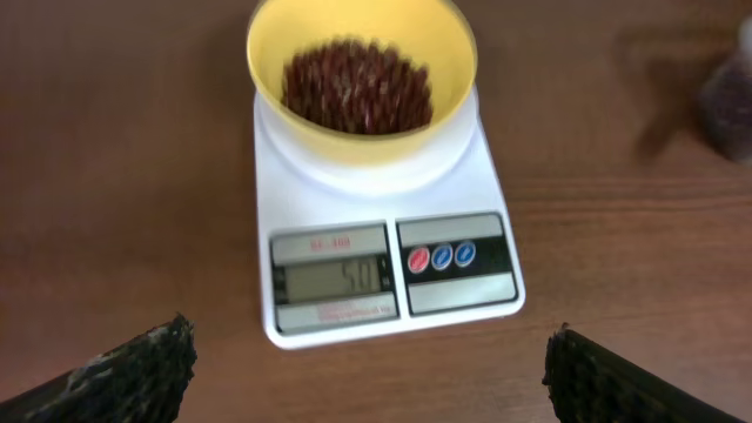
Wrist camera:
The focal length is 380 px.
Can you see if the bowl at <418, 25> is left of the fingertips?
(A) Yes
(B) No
B

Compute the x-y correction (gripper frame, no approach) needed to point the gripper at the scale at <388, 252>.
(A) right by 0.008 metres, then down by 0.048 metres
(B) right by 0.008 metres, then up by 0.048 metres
A

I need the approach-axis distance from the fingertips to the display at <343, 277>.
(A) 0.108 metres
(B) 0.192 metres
A

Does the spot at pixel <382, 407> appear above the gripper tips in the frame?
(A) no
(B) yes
A

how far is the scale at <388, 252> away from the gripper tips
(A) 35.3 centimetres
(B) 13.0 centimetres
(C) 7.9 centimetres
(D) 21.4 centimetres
B

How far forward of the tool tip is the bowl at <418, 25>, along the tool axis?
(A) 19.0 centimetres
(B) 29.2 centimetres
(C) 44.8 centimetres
A

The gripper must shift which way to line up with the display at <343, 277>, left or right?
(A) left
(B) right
A

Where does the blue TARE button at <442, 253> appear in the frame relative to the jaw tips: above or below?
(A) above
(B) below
A

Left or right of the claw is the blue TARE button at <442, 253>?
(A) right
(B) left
A

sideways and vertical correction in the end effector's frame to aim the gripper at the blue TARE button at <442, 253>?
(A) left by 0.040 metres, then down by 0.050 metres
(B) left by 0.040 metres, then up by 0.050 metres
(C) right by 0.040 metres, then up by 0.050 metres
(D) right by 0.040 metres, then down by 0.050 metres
D

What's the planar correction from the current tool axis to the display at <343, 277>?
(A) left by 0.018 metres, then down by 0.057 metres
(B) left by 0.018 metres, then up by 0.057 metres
A

